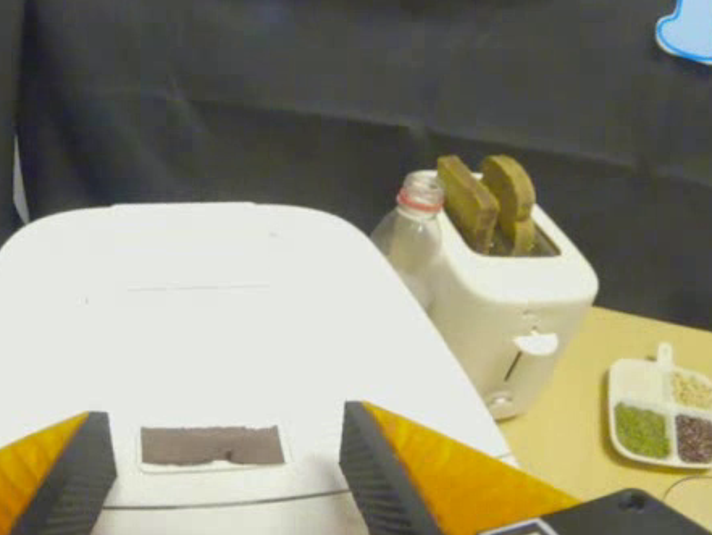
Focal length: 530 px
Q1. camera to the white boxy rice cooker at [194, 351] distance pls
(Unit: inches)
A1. The camera is 9.0 in from the white boxy rice cooker at [194, 351].

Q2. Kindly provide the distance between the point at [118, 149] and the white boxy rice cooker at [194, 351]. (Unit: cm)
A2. About 68.0 cm.

